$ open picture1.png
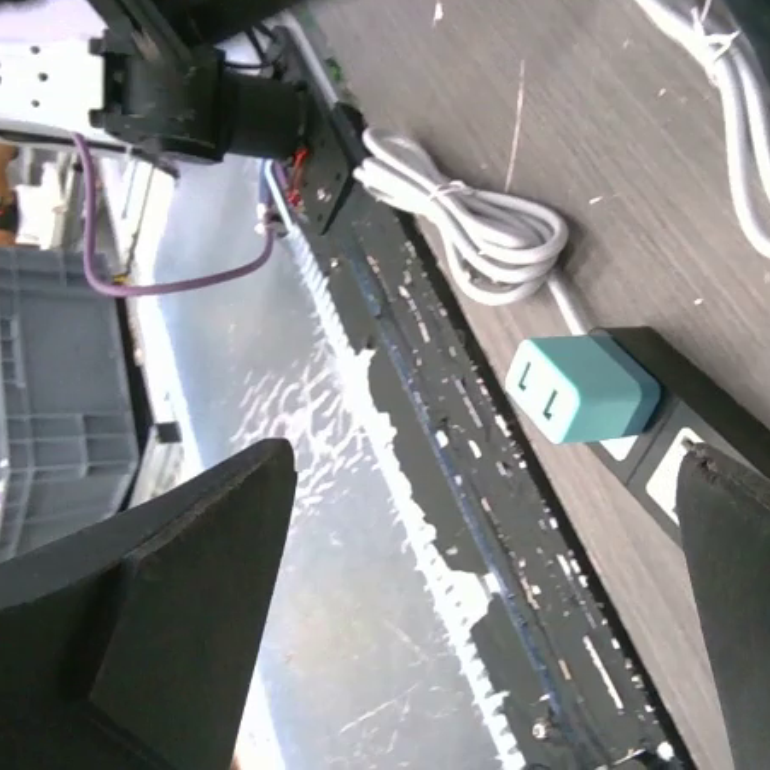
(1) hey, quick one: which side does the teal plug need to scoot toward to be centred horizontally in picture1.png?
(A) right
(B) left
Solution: (B) left
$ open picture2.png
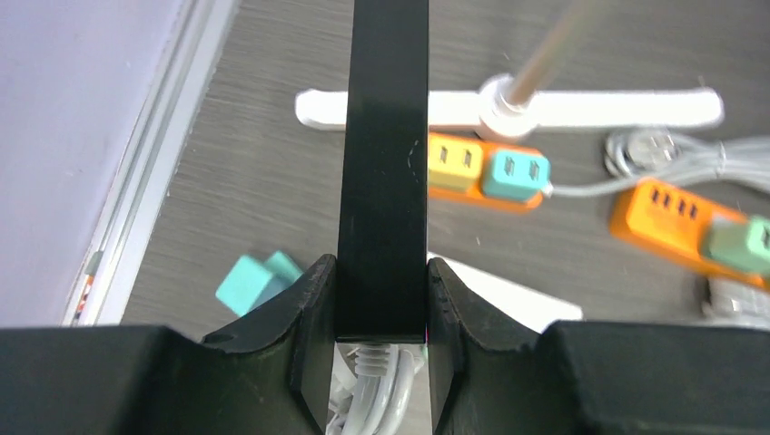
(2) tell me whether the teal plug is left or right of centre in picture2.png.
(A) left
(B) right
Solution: (B) right
